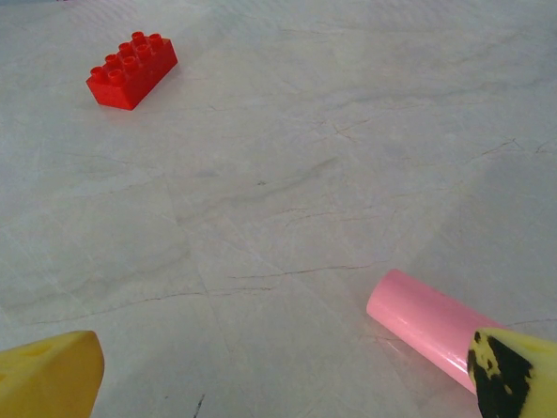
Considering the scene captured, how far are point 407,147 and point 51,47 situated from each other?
32.6 cm

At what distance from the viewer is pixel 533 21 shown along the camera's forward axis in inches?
11.05

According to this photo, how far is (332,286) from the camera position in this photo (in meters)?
0.166

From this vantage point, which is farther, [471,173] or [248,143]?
[248,143]

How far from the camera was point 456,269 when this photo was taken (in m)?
0.165

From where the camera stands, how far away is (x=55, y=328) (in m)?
0.166

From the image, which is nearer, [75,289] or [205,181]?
[75,289]

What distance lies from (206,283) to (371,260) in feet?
0.255

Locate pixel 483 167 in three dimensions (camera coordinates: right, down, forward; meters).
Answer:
(0.111, -0.022, 0.198)

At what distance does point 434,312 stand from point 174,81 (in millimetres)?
240

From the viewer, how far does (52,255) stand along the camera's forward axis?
191mm

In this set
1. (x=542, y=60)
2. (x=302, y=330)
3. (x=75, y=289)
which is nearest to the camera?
(x=302, y=330)

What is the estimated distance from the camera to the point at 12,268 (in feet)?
0.619

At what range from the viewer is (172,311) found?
166 mm

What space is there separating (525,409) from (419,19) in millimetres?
305

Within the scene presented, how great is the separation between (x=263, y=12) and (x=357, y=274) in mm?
269

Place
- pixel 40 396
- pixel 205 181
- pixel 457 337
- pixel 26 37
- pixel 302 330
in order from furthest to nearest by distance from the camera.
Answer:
pixel 26 37, pixel 205 181, pixel 302 330, pixel 457 337, pixel 40 396

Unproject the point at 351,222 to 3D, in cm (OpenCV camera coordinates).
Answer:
(3.7, 0.7, 18.5)

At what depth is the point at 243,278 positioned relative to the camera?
17.2 cm

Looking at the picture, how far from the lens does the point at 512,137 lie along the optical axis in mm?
210

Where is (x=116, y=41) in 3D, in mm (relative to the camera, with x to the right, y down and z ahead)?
(-144, -149, 327)

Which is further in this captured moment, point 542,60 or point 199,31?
point 199,31

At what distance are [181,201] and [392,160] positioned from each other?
0.120m
